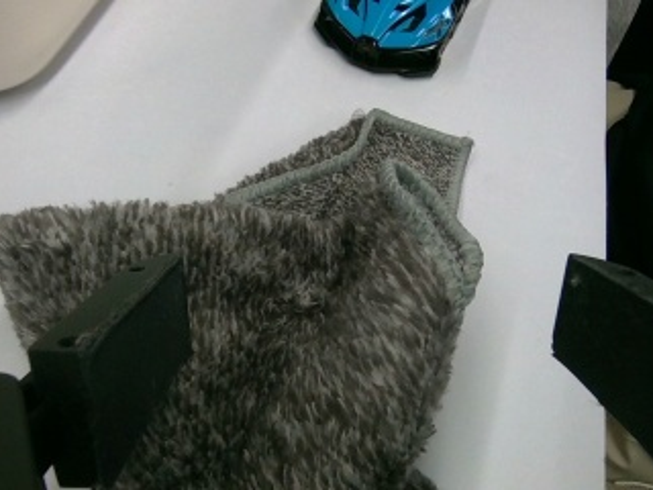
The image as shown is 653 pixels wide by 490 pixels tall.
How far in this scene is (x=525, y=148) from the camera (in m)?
0.206

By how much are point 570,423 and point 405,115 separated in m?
0.144

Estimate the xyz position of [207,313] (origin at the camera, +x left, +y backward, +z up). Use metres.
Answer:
(0.032, -0.117, -0.018)

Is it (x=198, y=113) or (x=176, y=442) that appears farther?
(x=198, y=113)

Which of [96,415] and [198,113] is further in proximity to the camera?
[198,113]

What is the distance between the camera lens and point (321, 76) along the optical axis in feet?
0.706

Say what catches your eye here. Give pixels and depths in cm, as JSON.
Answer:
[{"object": "grey cloth", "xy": [290, 307], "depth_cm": 13.3}]

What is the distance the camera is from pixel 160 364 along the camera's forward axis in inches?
3.19

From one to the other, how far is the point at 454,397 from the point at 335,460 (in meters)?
0.080

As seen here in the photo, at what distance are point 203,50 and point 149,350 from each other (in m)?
0.184

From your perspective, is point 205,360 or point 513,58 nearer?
point 205,360

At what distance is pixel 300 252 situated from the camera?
5.33 inches

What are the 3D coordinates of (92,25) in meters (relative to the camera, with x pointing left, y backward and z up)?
(0.116, -0.220, 0.109)

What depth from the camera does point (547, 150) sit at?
8.12 inches

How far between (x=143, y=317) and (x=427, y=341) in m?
0.057

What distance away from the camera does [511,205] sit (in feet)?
0.627

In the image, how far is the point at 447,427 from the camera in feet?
0.494

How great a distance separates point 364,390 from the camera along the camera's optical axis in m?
0.092
